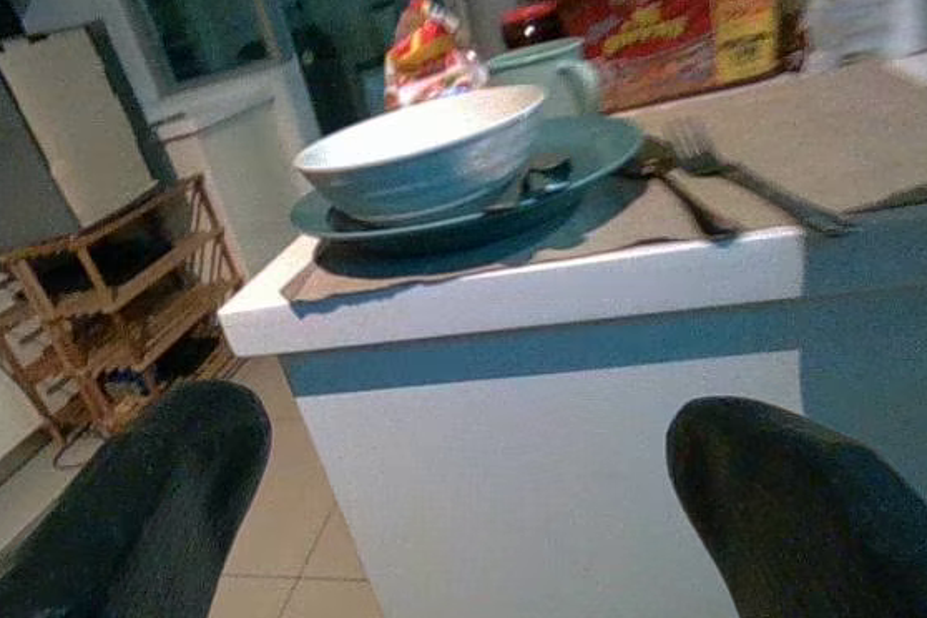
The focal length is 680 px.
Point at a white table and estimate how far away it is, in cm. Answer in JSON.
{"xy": [544, 284], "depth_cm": 35.9}
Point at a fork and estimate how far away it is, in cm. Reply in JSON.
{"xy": [743, 178], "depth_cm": 38.8}
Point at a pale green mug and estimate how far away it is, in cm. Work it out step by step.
Location: (550, 72)
Opposite edges: (491, 83), (596, 74)
Size in pixels = √((596 − 491)² + (83 − 74)²) = 105 px
Real size ≈ 8.7 cm
Distance from the camera = focal length × real size / size in pixels = 680 × 8.7 / 105 = 56.3 cm
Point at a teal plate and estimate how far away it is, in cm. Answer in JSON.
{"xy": [597, 147], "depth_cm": 45.4}
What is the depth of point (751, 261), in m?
0.33
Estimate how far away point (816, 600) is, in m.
0.07
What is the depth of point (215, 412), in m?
0.09
